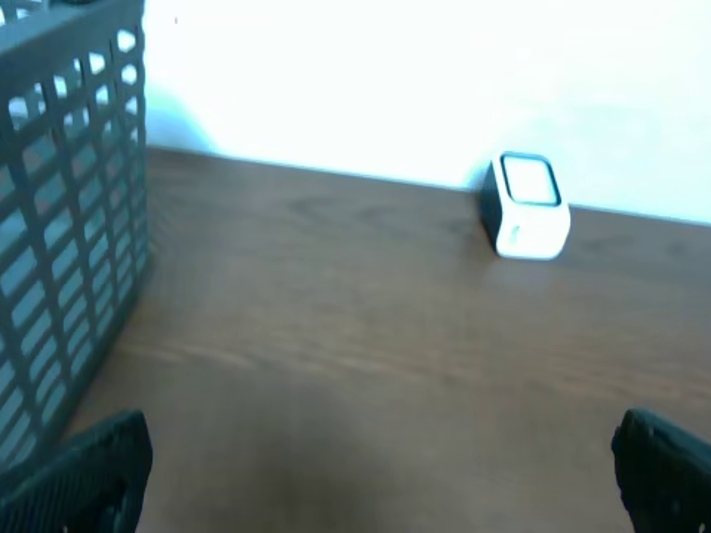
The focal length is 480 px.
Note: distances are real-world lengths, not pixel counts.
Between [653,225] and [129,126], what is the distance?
0.705 metres

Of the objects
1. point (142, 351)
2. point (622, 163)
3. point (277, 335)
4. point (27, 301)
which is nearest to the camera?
point (27, 301)

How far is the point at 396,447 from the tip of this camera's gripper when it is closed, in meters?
0.302

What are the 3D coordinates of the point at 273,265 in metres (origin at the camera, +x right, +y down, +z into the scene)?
(-0.086, -0.001, 0.513)

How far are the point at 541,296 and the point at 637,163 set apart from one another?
0.963ft

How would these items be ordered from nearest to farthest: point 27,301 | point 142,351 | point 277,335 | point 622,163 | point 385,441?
point 27,301
point 385,441
point 142,351
point 277,335
point 622,163

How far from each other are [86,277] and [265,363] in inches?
6.29

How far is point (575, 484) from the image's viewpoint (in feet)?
1.217

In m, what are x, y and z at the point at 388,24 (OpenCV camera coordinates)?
(0.039, -0.280, 0.553)

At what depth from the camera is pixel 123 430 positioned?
0.089 m

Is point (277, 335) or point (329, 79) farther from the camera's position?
point (329, 79)

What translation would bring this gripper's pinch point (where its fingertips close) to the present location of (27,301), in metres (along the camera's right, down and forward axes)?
(-0.183, -0.015, 0.175)

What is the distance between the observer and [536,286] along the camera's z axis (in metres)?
0.548

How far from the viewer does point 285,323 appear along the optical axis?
1.496ft

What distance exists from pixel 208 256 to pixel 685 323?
54.4 cm

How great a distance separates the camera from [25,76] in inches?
8.09

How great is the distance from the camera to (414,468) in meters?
0.365

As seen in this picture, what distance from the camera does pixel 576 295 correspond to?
0.547 metres

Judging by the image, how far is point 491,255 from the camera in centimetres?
58.3

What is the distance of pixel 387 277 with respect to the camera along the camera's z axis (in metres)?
0.525

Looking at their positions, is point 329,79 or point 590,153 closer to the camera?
point 329,79

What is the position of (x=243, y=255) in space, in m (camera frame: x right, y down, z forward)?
(-0.119, -0.012, 0.521)

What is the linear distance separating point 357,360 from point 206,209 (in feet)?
0.885

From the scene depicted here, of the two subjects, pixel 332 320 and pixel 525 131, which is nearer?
pixel 332 320

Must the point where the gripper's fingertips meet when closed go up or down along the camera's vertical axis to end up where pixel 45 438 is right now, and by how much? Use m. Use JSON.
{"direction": "down", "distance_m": 0.076}

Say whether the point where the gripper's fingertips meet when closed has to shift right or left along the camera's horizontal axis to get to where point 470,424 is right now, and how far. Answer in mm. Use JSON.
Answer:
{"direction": "right", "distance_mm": 93}

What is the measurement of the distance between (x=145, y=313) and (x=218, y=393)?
0.368 feet
